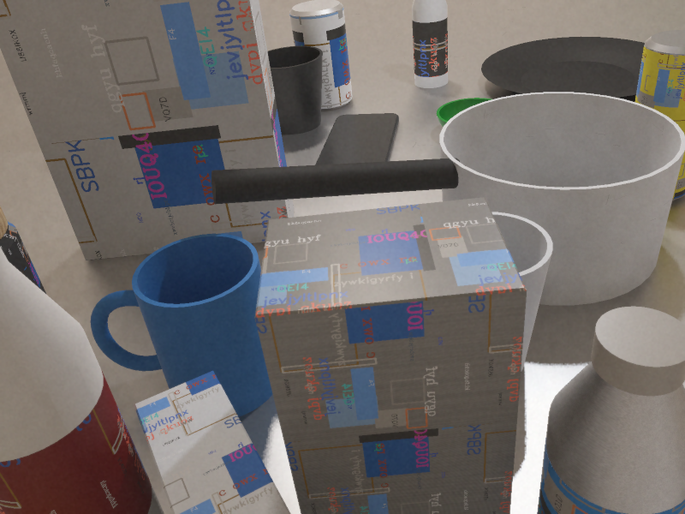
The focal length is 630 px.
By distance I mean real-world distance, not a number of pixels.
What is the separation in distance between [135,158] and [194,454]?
31.5cm

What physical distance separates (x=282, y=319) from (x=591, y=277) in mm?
289

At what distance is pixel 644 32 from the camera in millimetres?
937

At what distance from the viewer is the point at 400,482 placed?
27.2 cm

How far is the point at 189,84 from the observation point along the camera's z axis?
48.1cm

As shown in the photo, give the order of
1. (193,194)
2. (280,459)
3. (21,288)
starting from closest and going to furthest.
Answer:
1. (21,288)
2. (280,459)
3. (193,194)

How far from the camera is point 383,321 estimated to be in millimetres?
222

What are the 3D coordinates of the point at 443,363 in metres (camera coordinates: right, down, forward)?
(0.037, 0.039, 0.234)

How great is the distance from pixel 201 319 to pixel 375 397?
5.58 inches

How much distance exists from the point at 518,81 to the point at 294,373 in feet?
2.22

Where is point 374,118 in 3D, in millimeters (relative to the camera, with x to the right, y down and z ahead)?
(38, -164, 750)

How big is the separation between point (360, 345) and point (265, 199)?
0.20m

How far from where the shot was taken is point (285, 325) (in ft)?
0.73

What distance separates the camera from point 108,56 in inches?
18.40

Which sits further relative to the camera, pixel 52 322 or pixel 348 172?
pixel 348 172

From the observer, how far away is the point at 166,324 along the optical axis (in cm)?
35.4

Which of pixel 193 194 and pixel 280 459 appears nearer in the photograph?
pixel 280 459

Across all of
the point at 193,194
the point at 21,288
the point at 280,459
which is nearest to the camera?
the point at 21,288

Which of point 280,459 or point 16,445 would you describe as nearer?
point 16,445

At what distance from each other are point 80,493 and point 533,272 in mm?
241

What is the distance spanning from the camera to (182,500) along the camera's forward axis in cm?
24.7

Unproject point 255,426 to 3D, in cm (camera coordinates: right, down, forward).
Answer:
(-5.3, 10.4, 38.8)

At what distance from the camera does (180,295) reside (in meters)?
0.42
